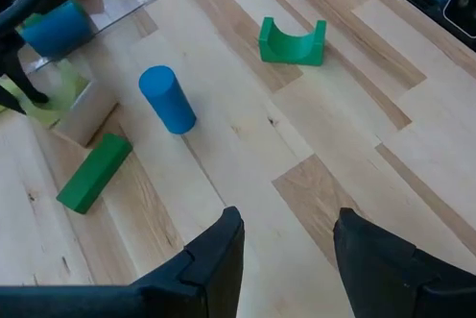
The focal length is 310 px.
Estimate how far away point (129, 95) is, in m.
0.32
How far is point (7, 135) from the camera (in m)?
0.31
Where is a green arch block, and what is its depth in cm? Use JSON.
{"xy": [285, 48], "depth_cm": 30.4}
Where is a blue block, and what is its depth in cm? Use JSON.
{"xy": [59, 32], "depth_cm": 32.7}
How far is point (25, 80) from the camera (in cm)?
27.0
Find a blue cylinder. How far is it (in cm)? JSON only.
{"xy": [158, 85], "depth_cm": 24.0}
